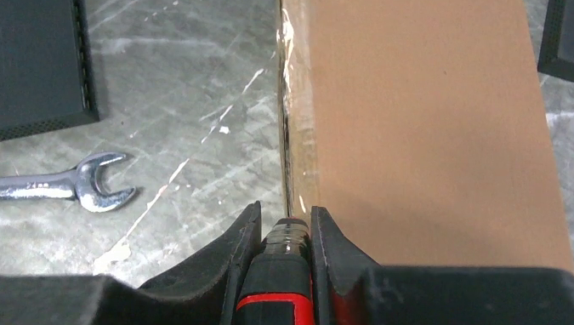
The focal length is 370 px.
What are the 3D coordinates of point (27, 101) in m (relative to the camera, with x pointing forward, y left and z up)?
(0.291, 0.199, 0.047)

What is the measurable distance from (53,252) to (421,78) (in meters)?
0.304

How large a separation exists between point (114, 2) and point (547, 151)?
14.58 inches

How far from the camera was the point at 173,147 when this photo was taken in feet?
1.011

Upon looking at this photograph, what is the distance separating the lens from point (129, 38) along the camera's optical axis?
0.329m

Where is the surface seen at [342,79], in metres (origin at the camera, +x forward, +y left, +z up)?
(0.253, -0.038, 0.057)

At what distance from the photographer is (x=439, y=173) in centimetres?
23.8

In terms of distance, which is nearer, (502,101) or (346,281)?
(346,281)

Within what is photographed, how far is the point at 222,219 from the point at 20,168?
0.550 feet

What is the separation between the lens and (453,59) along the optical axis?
0.843 feet

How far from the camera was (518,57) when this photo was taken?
258mm

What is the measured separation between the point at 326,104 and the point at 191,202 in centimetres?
13.5

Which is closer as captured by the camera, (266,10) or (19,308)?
(19,308)

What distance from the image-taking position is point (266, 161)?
0.306 meters

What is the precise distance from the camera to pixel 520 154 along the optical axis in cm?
24.2

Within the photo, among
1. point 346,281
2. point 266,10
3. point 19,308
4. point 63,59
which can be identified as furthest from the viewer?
point 266,10

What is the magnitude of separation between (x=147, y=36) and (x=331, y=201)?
0.224 m

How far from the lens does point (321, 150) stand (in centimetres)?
24.1

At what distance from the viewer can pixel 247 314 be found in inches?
3.06

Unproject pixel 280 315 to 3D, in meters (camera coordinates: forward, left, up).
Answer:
(0.076, 0.001, -0.032)

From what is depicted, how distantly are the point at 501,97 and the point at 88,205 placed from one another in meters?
0.315

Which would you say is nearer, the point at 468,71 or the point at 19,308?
the point at 19,308

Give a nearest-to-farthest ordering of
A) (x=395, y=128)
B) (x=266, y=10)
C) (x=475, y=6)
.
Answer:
(x=395, y=128)
(x=475, y=6)
(x=266, y=10)
